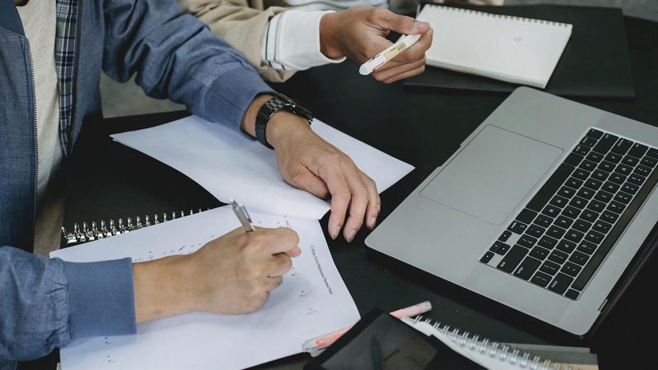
Query: Less than 60in from the camera: is that where the shirt cuff located at (294, 41) is? (yes/no)
Result: Yes
Query: Checking: how far is the white paper located at (219, 333) from my camera right now?
Result: 32.2in
Query: Let me know the depth of the pen located at (335, 335).
Result: 31.3in
Query: Can you tell if the white spiral notebook located at (494, 44) is more than 100in away from the camera? (yes/no)
Result: No
Query: Camera-to-black notebook cover range?
Result: 43.3in
Query: What's the camera's distance to point (538, 230)?
Result: 34.6in
Query: How far away does point (262, 65) sit from the point where this was shot?
Result: 43.7in
Query: Quick sanity check: point (7, 275) more than 20in out from the camera? (yes/no)
Result: Yes
